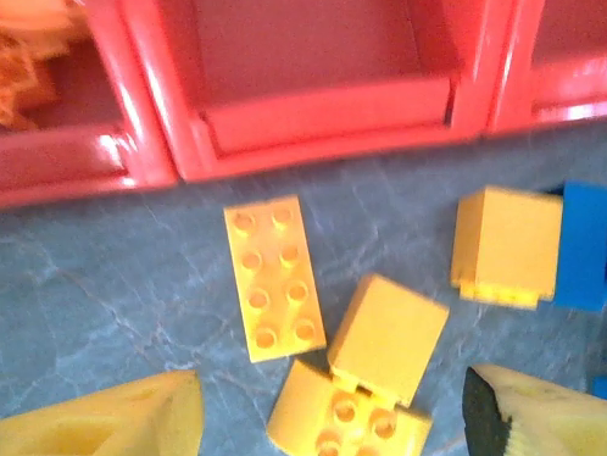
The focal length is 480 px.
[request] Relative position in the image: is the cube at x=390, y=333 right or left of the flat brick at x=274, y=277?
[reply] right
[request] Using the wrist camera's axes, express the position of the rounded brick at x=346, y=437 relative to the flat brick at x=274, y=277 as left/right, up/down and forward/back distances. Report lengths in cm. Round it.
[reply] right: 3 centimeters, then down: 6 centimeters, then back: 2 centimeters
[request] Which way in the image, up or down, should the robot move the rounded brick at x=346, y=437 to put it at the cube at x=390, y=333?
[reply] up
